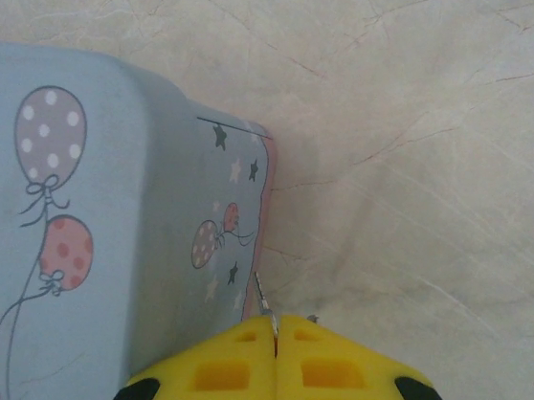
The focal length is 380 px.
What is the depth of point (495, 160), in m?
0.11
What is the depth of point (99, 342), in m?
0.06
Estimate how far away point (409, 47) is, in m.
0.11
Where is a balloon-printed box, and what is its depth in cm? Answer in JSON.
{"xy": [119, 193], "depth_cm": 5.9}
